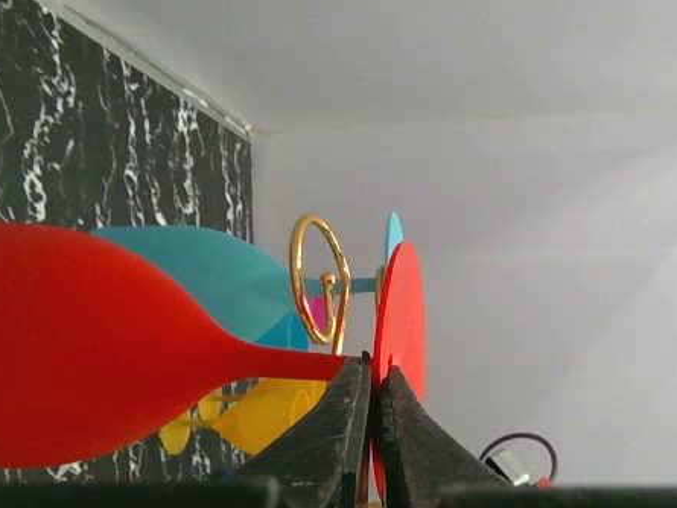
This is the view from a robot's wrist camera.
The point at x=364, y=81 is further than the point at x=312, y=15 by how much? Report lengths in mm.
201

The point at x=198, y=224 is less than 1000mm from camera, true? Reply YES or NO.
YES.

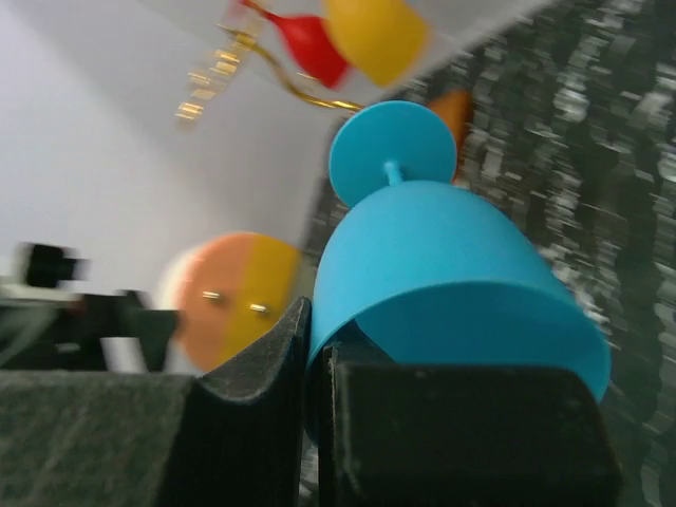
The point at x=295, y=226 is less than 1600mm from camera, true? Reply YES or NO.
YES.

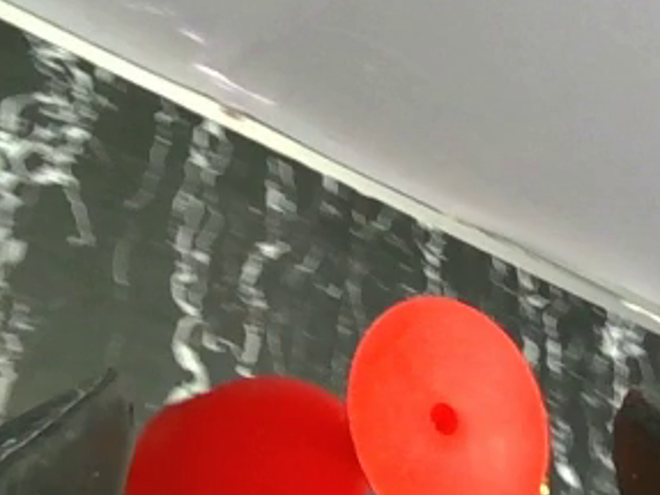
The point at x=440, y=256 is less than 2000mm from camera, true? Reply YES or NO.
YES.

